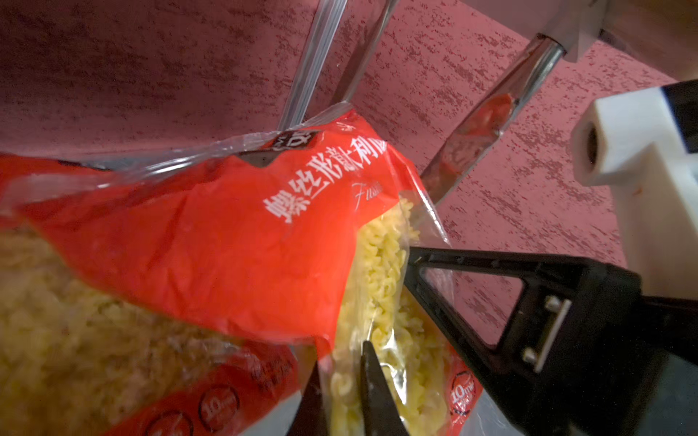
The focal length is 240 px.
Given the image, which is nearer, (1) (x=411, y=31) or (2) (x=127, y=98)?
(2) (x=127, y=98)

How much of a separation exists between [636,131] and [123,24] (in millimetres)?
447

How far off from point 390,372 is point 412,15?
48.0 centimetres

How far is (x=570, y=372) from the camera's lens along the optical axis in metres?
0.085

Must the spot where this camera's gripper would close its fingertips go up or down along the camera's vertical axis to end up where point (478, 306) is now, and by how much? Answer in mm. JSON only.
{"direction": "down", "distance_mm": 107}

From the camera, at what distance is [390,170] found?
0.144 metres

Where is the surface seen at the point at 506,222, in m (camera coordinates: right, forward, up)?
(0.262, 0.401, -0.009)

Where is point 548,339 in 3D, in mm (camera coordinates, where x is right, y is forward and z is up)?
(74, 90, -42)

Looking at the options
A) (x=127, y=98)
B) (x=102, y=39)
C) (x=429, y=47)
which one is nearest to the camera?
(x=102, y=39)

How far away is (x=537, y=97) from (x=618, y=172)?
0.316 metres

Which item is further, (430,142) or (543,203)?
(430,142)

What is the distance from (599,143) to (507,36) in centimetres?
33.5

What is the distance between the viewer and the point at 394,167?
149 millimetres

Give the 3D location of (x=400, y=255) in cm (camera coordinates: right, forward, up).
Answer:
(2.8, 12.8, -1.9)

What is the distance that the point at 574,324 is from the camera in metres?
0.086

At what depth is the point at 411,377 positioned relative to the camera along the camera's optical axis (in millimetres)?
117

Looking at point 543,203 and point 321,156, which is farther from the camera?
point 543,203

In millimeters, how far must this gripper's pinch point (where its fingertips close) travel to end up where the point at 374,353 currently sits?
15

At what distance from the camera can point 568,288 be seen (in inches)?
3.55

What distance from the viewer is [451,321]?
0.116 meters

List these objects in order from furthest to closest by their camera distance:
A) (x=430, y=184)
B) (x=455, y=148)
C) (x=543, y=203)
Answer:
(x=543, y=203) → (x=430, y=184) → (x=455, y=148)

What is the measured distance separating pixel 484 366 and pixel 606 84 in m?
0.397

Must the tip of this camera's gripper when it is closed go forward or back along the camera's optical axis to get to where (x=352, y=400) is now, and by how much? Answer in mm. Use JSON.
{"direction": "back", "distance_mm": 19}

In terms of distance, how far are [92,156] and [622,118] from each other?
516 millimetres

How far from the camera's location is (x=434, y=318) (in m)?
0.119

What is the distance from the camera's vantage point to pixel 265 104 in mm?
506

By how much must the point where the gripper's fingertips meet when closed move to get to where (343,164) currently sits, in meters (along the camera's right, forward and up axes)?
(-0.001, 0.029, 0.075)
